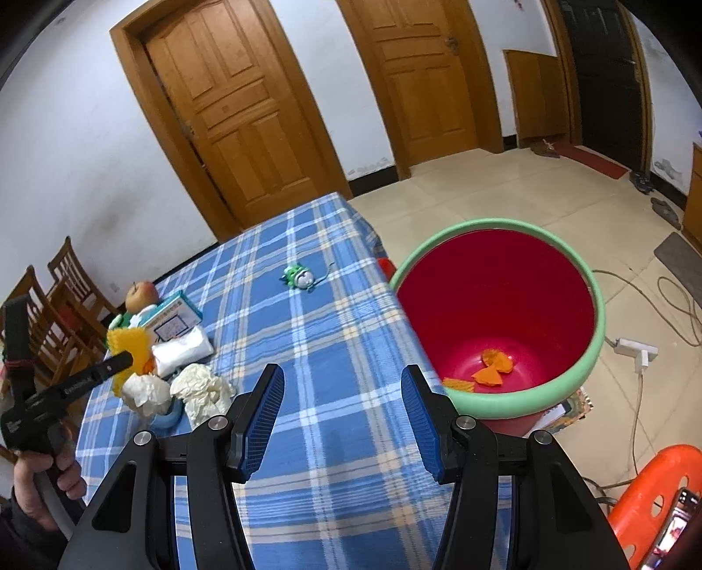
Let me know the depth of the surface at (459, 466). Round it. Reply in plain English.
It's roughly 6 centimetres from the lens.
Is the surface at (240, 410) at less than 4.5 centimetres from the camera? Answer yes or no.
No
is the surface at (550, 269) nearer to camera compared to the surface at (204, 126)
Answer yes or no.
Yes
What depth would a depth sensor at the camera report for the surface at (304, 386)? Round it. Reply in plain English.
Looks like 21 centimetres.
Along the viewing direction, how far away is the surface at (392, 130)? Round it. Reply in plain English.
Its depth is about 150 centimetres.
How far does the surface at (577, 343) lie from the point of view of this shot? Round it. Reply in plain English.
It's roughly 22 centimetres from the lens.
